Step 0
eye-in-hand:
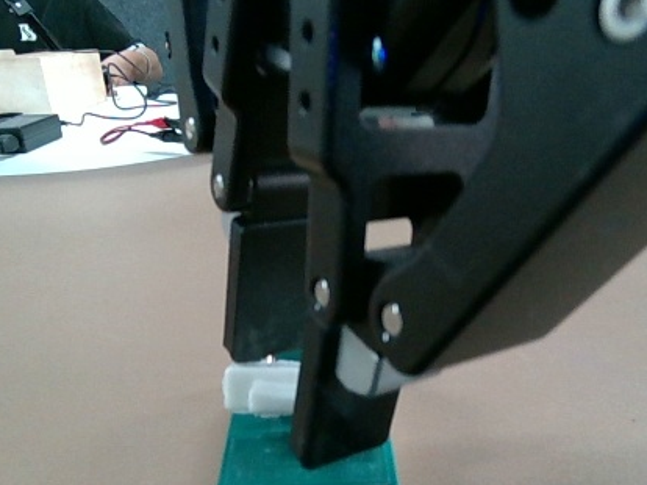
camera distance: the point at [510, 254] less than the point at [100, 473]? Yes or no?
yes
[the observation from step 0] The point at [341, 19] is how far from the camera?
Roughly 90 millimetres.
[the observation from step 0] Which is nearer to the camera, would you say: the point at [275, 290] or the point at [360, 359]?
The point at [360, 359] is nearer the lens.
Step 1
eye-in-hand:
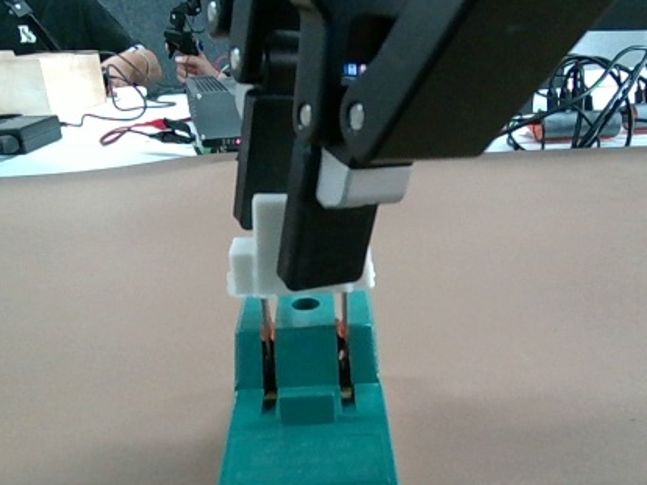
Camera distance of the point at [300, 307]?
Its depth is about 184 millimetres.
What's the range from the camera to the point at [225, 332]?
Looks like 272 millimetres.
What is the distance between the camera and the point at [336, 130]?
The point at [336, 130] sits about 132 millimetres away.
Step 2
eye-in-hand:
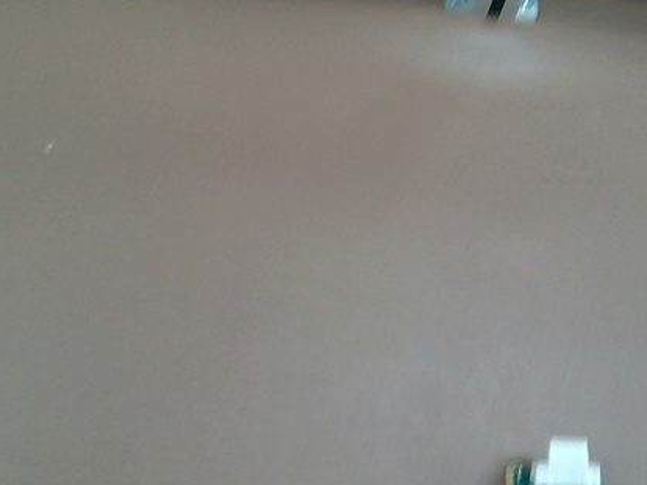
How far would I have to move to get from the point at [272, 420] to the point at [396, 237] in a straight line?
I'd say 151 millimetres.
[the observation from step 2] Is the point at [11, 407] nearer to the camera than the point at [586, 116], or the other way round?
The point at [11, 407] is closer.
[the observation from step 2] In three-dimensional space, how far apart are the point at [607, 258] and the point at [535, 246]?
Somewhere around 54 millimetres.
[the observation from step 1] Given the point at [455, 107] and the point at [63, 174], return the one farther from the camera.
The point at [63, 174] is further away.
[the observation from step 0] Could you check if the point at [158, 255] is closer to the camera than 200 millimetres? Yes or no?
no
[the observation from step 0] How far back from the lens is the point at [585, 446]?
It's about 184 millimetres away.
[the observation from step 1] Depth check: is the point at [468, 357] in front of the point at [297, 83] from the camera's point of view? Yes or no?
no
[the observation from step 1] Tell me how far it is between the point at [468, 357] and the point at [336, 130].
approx 139 millimetres
